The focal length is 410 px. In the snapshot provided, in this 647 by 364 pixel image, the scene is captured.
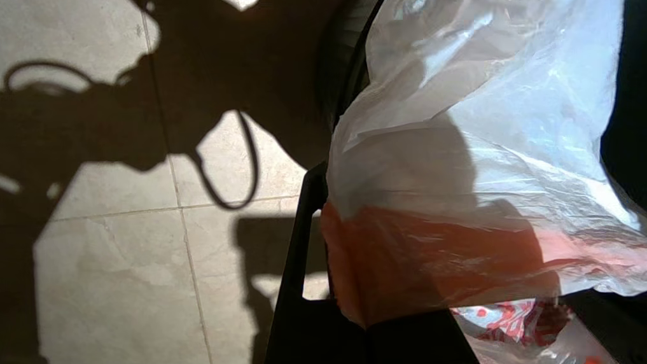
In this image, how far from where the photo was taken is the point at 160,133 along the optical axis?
0.44 metres

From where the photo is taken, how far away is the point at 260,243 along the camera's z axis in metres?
0.51

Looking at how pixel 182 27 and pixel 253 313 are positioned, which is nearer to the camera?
pixel 182 27

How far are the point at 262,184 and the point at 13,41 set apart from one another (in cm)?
28.2

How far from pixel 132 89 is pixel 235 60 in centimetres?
11.1

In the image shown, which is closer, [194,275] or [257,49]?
[257,49]

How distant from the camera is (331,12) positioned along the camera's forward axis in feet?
1.40

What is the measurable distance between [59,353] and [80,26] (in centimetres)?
41.4

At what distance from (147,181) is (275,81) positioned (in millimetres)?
180

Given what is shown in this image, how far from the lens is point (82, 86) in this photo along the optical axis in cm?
40.7

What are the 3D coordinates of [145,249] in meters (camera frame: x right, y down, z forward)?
(-0.215, 0.082, 0.485)

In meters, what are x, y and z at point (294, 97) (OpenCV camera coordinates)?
(-0.032, -0.091, 0.450)

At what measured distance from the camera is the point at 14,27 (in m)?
0.38

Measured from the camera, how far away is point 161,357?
1.797 feet

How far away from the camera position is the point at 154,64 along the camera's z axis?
41.3cm

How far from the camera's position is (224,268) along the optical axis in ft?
1.69

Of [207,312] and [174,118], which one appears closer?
[174,118]

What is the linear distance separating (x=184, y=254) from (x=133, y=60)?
230 millimetres

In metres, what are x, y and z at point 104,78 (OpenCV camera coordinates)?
(-0.222, -0.105, 0.408)

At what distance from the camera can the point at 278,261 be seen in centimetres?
52.9

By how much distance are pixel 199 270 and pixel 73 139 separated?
20.8cm
